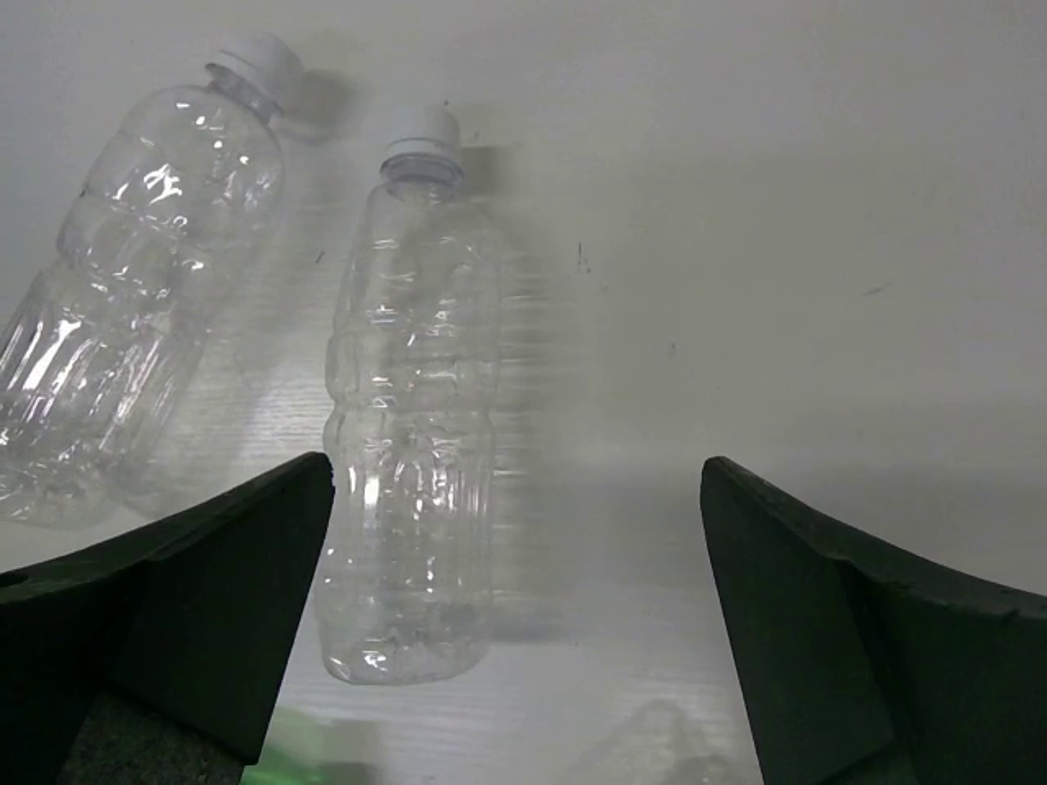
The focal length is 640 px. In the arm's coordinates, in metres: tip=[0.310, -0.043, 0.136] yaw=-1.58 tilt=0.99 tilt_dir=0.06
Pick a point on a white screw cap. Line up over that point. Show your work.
White screw cap: at (259, 58)
Going straight down, the gripper lands at: (555, 466)
Error right in the image ≈ -0.114 m
Error up in the image ≈ 0.160 m
Image right, in the arm's axes = (cos(yaw), sin(yaw)) = (cos(-1.58), sin(-1.58)) = (-0.009, -1.000)
Image up, in the arm's axes = (-sin(yaw), cos(yaw)) = (1.000, -0.009)
Move = error right × image right + error up × image up = -0.114 × (-0.009, -1.000) + 0.160 × (1.000, -0.009) = (0.161, 0.113) m
New position = tip + move = (0.310, -0.043) + (0.161, 0.113) = (0.471, 0.070) m
Distance to move = √(0.161² + 0.113²) = 0.197 m
Lined up before the move (within 0.02 m)? 0.197 ≥ 0.02, so no
